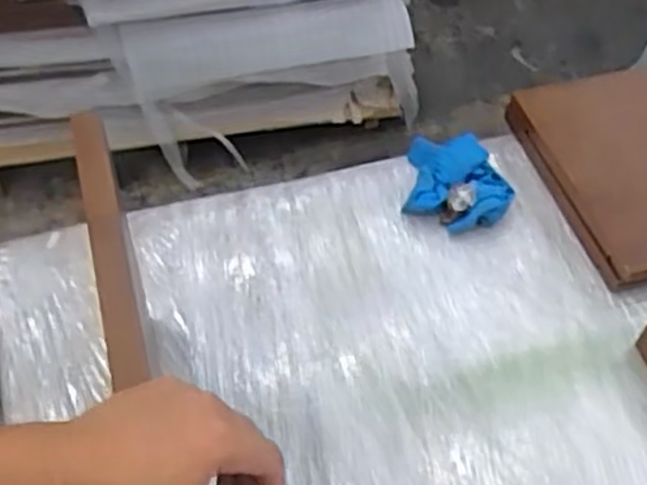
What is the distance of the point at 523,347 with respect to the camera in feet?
3.303

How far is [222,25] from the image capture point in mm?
2033

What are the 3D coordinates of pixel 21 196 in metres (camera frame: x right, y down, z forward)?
(-0.796, -0.122, 2.262)

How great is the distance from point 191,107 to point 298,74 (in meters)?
0.284

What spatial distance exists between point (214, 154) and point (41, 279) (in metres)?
1.201

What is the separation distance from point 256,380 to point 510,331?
1.003ft

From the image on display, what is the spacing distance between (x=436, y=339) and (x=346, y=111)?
4.371 feet

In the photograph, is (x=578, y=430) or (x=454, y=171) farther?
(x=454, y=171)

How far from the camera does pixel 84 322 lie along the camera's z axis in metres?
1.037

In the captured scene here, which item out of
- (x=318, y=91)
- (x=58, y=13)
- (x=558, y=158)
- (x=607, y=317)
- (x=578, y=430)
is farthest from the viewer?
(x=318, y=91)

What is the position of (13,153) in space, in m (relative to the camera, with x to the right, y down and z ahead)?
(-0.779, -0.225, 2.160)

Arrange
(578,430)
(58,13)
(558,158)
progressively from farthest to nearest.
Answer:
1. (58,13)
2. (558,158)
3. (578,430)

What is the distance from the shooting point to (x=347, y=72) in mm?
2189

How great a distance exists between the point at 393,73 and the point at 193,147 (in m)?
0.550

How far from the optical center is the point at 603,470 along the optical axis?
0.907m

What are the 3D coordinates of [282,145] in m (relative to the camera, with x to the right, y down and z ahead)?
(-0.109, -0.257, 2.269)

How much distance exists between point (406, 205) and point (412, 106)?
124.5 cm

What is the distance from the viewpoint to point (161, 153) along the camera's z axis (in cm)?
219.3

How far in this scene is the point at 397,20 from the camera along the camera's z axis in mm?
2137

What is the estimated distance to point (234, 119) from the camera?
2222 millimetres

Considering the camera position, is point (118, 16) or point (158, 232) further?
point (118, 16)

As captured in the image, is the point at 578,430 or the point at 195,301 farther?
the point at 195,301

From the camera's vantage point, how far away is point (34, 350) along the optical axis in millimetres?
1030
